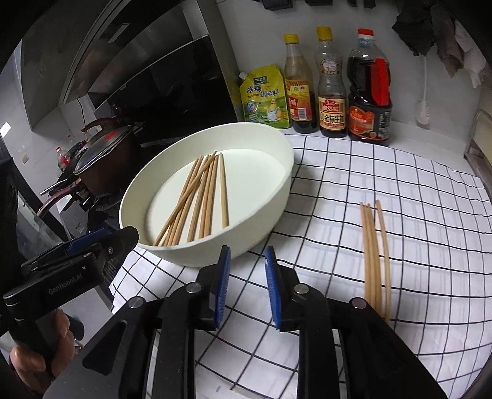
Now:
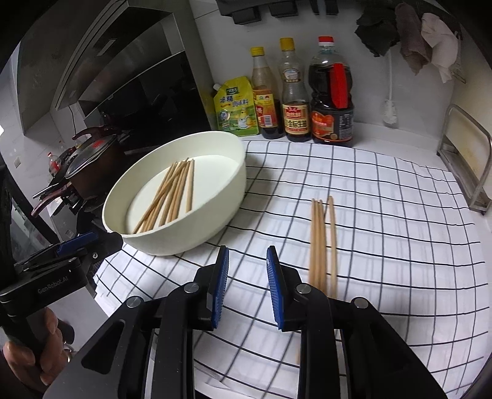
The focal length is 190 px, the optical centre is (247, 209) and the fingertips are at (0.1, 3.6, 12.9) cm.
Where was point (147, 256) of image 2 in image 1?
[175, 265]
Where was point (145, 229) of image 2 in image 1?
[173, 234]
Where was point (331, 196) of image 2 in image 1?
[378, 199]
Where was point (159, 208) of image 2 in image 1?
[187, 209]
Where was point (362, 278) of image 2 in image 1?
[412, 289]
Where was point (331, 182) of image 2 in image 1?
[375, 184]
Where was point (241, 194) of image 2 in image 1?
[286, 195]
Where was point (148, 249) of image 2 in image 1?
[176, 258]
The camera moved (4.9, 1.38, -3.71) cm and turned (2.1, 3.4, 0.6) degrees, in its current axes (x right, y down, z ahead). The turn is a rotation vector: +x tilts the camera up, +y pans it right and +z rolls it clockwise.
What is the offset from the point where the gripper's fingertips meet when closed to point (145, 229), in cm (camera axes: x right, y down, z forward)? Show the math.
Match in image 1: (173, 234)
Lens distortion: too large to triangulate
Estimated depth ≈ 28.9 cm
Right of the camera ≈ -17.2 cm
Down from the camera ≈ 3.4 cm
Offset = (right, down, depth) − fingertips = (-17.2, 3.4, 28.9) − (0.1, 3.6, 12.9) = (-17.3, -0.2, 16.0) cm
Between the fingers? no
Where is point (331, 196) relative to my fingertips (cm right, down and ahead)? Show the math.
Match in image 1: (378, 199)
Lens distortion: too large to triangulate
Estimated depth ≈ 29.3 cm
Right of the camera ≈ 14.1 cm
Down from the camera ≈ -2.2 cm
Offset = (right, down, depth) − fingertips = (14.1, -2.2, 29.3) − (0.1, 3.6, 12.9) = (14.0, -5.8, 16.4) cm
Between the fingers? no
